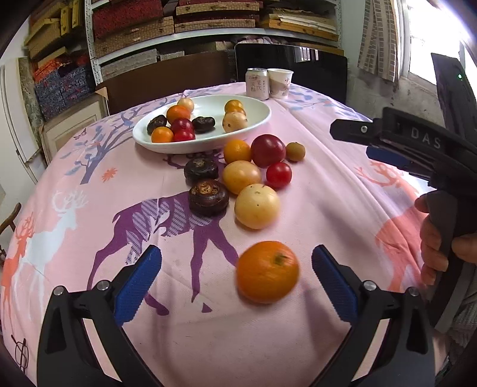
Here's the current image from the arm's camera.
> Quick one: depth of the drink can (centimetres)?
About 41.6 cm
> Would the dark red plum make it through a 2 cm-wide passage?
No
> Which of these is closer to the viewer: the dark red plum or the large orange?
The large orange
